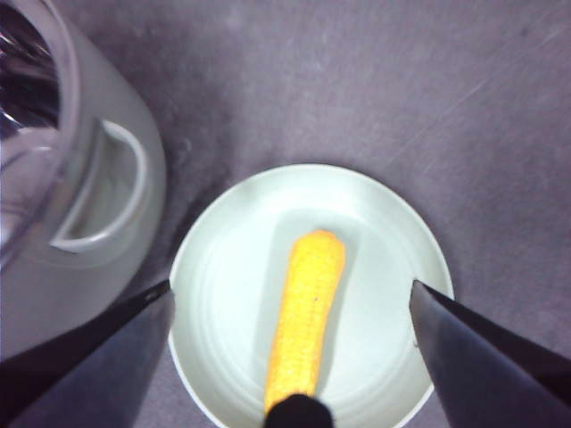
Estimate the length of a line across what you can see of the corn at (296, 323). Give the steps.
Physical span ≈ 3.4 cm
Edge pixels: (277, 319), (326, 329)
Apparent span = √((326 − 277)² + (329 − 319)²) = 50 px
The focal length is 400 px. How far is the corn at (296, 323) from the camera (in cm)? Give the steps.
Depth = focal length × physical span / apparent span = 400 × 3.4 / 50 = 27.2 cm
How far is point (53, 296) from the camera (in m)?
0.228
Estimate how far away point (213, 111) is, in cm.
35.8
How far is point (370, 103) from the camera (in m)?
0.348
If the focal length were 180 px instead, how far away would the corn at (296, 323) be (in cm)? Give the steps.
Depth = focal length × physical span / apparent span = 180 × 3.4 / 50 = 12.2 cm
